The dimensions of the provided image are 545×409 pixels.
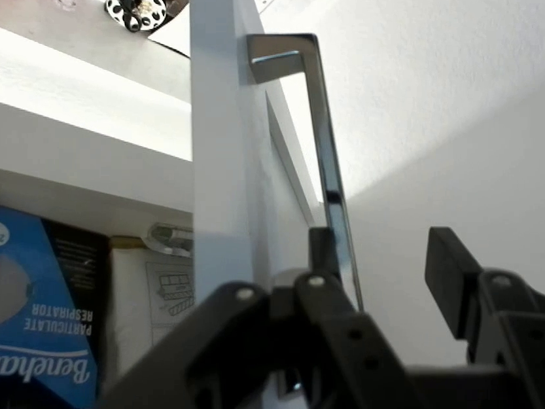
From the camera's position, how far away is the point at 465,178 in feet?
1.61

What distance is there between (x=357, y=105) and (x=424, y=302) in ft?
0.90

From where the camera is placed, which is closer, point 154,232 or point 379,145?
point 154,232

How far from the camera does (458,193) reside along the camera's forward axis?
1.621 feet

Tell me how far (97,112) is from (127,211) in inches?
18.05

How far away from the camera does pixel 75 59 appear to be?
815 mm

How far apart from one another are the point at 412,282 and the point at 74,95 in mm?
616

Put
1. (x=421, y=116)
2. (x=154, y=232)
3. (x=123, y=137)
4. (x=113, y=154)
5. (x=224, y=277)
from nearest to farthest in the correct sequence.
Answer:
(x=224, y=277)
(x=113, y=154)
(x=154, y=232)
(x=421, y=116)
(x=123, y=137)

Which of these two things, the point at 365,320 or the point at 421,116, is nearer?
the point at 365,320

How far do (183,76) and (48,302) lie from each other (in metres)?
0.66

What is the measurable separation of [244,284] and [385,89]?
530 millimetres

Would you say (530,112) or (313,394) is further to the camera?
(530,112)

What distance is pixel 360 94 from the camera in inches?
24.92

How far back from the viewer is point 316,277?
0.415 ft

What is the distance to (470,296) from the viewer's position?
0.13 metres

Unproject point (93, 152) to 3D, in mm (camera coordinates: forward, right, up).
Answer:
(408, -149, 43)

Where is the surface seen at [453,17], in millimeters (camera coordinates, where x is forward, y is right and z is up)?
(543, 208, 214)

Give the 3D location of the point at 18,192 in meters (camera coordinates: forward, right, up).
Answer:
(0.388, -0.200, 0.010)

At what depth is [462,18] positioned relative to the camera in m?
0.53

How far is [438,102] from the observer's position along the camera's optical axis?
1.758 ft

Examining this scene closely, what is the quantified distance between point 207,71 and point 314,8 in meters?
0.61

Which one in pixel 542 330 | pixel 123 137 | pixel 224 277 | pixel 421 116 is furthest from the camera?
pixel 123 137

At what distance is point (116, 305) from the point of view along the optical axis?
0.45m
